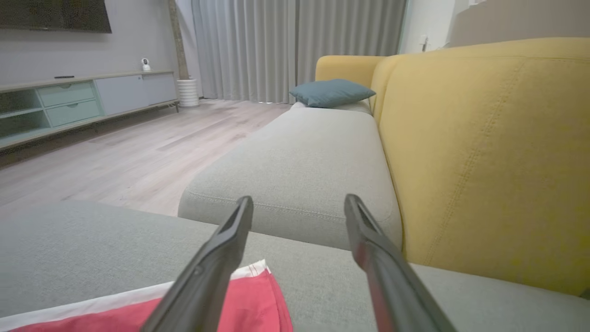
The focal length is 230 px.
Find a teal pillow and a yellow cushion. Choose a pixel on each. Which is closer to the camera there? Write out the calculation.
Teal pillow: pixel (320, 93), depth ≈ 149.0 cm
Yellow cushion: pixel (484, 125), depth ≈ 31.6 cm
Compare the depths: 31.6 < 149.0
Closer: yellow cushion
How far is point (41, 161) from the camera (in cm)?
151.2
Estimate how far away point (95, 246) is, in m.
0.34
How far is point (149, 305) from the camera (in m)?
0.23
